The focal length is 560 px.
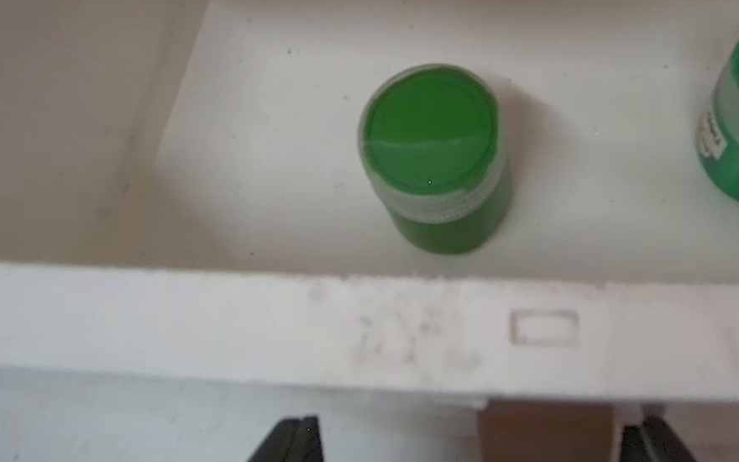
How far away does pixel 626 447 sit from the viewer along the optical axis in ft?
0.282

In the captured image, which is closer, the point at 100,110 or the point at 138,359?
the point at 138,359

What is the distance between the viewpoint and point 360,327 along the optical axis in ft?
0.280

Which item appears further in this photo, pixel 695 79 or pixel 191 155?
pixel 191 155

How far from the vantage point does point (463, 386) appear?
0.257 feet

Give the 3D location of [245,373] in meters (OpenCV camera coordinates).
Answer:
(-0.016, 0.017, 0.088)

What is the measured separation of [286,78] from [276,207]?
43mm

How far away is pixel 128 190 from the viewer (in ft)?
0.600

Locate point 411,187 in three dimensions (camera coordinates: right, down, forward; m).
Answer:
(0.010, -0.009, 0.125)

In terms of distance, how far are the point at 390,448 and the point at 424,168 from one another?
0.206ft

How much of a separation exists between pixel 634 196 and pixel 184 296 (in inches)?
4.43

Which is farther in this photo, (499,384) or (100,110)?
(100,110)

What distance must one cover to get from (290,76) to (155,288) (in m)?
0.109

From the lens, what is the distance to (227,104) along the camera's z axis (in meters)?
0.192

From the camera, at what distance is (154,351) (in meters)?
0.092

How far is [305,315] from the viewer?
8.8 cm

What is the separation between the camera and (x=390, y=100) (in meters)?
0.133

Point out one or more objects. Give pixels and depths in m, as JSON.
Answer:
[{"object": "drawer", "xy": [138, 316], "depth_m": 0.095}]
